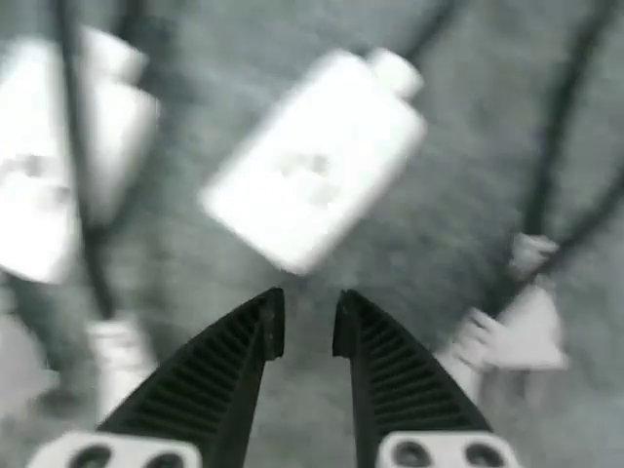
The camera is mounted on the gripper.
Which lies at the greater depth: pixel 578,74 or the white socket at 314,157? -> pixel 578,74
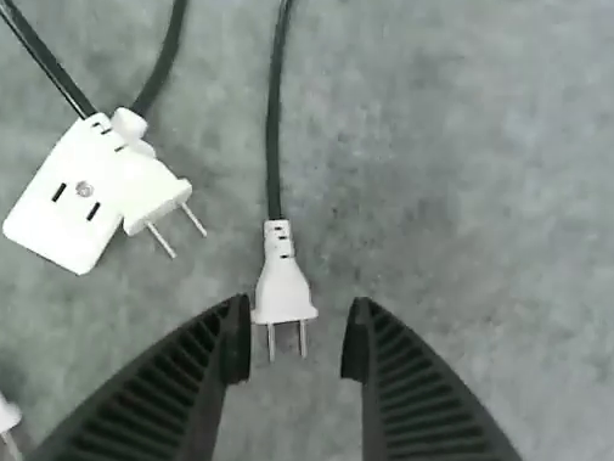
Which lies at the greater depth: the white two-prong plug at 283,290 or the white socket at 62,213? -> white two-prong plug
